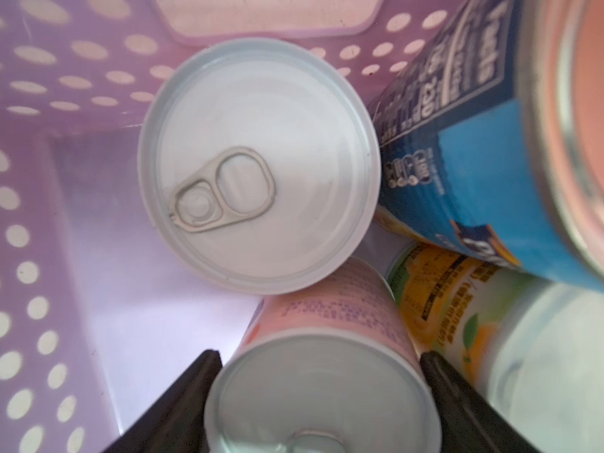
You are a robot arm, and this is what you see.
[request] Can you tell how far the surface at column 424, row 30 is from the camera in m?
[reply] 0.097
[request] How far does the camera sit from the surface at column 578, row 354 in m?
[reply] 0.070
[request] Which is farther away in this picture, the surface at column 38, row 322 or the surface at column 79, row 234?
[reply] surface at column 79, row 234
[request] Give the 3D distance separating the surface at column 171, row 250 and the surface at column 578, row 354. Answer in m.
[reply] 0.127
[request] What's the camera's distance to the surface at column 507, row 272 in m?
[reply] 0.085
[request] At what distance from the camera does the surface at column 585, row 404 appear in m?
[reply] 0.072
